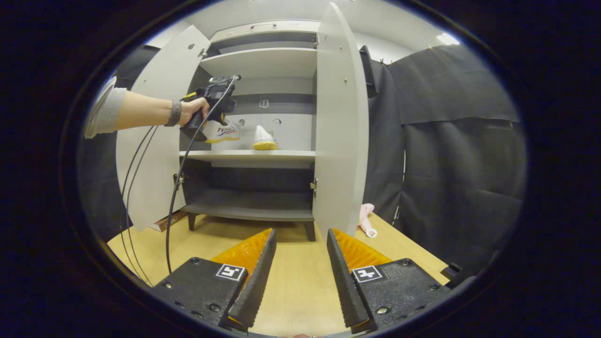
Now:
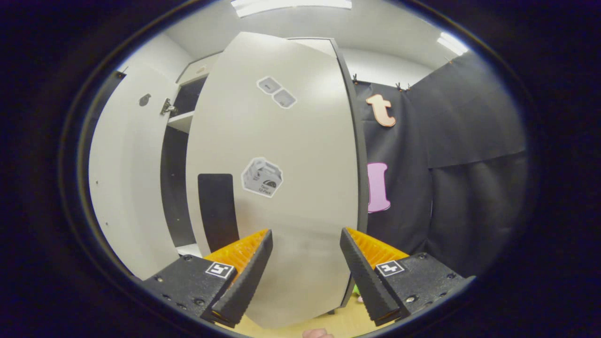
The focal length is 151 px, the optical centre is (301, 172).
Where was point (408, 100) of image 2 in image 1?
[388, 72]
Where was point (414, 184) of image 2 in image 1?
[387, 135]
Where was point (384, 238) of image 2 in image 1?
hidden
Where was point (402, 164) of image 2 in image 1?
[376, 118]
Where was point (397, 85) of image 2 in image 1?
[381, 60]
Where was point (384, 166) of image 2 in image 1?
hidden
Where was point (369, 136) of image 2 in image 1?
hidden
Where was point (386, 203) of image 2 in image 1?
hidden
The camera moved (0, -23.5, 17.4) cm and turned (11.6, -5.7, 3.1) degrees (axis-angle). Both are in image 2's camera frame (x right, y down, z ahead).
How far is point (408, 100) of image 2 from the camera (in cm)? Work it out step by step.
Match in image 1: (388, 72)
Lens distortion: too large to triangulate
Depth by eye ≈ 80.3 cm
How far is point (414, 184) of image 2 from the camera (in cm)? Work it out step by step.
Match in image 1: (387, 135)
Lens distortion: too large to triangulate
Depth by eye ≈ 73.7 cm
